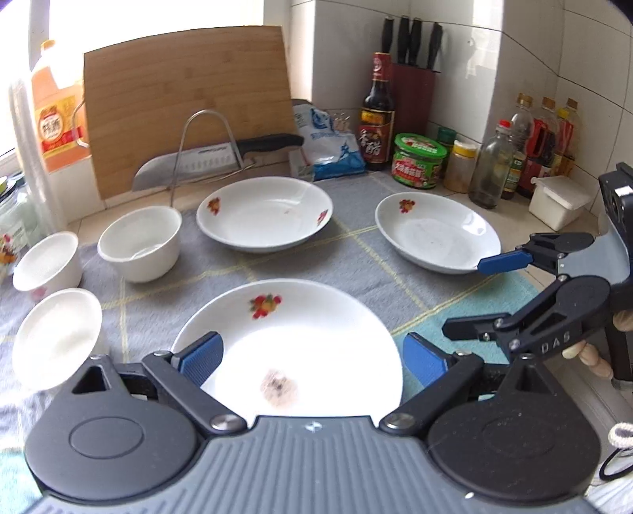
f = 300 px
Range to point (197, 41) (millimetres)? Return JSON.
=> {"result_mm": 344}
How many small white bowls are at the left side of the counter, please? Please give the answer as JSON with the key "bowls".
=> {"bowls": 3}
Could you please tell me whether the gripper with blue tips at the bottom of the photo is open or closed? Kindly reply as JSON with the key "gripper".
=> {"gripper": "open"}
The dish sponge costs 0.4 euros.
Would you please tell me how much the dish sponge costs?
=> 0.4 euros
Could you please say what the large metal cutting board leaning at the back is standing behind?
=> It's wooden, not metal; behind a large knife.
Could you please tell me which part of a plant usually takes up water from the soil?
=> The roots
